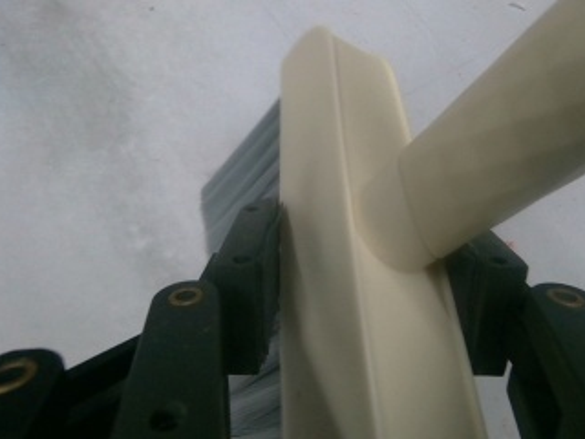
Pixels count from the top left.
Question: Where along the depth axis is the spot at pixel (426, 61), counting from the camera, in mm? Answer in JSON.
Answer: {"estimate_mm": 197}

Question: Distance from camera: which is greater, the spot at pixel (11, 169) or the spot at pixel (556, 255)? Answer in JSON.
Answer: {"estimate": "spot at pixel (11, 169)"}

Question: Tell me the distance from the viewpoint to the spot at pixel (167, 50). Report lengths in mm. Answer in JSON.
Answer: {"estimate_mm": 210}

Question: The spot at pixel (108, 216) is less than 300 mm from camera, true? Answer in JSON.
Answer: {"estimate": true}

